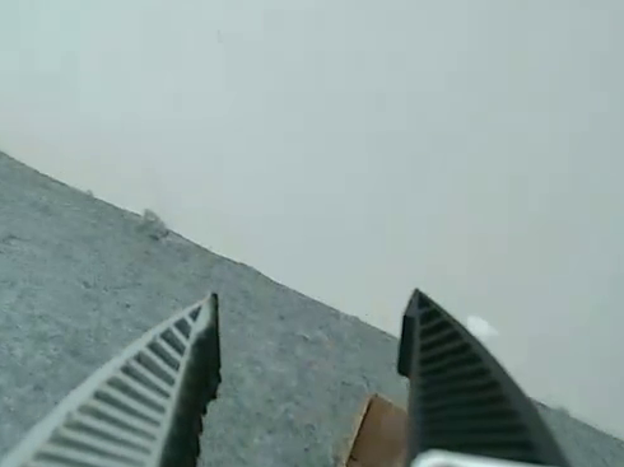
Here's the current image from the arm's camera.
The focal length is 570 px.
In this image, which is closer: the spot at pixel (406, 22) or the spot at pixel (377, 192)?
The spot at pixel (406, 22).

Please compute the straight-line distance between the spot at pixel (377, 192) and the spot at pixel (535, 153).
Approximately 14.7 centimeters.

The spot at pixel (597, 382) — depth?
Approximately 59.6 centimeters.

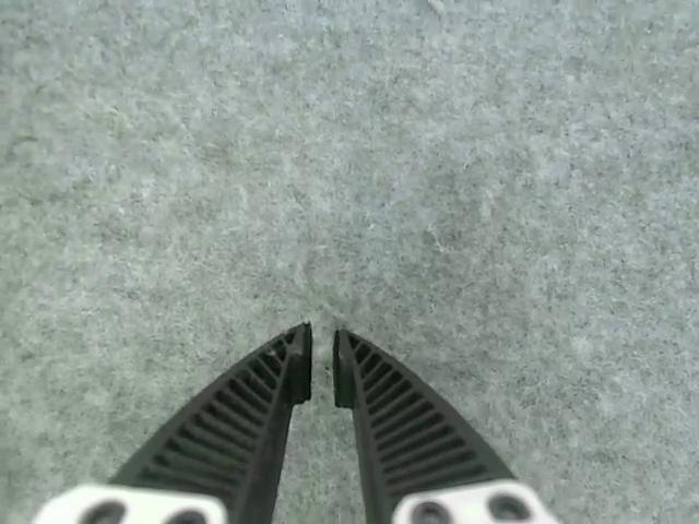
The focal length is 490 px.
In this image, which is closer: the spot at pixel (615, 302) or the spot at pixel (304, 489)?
The spot at pixel (304, 489).

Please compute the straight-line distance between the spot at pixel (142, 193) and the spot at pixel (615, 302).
Approximately 20.5 centimeters.

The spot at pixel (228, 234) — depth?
Approximately 19.8 centimeters.

